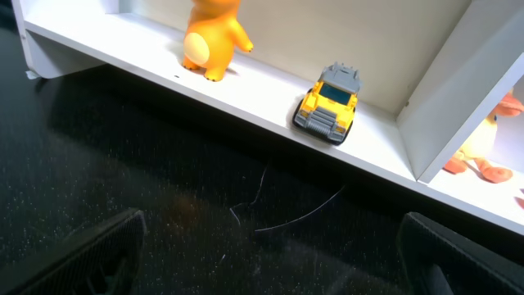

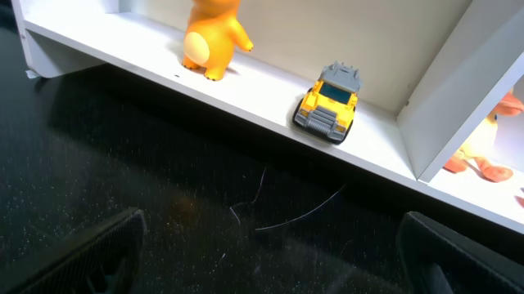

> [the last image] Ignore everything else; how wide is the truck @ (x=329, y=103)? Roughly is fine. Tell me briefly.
Best guess: 5 centimeters.
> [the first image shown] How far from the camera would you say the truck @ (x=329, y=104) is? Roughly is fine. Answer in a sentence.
It's roughly 28 centimeters from the lens.
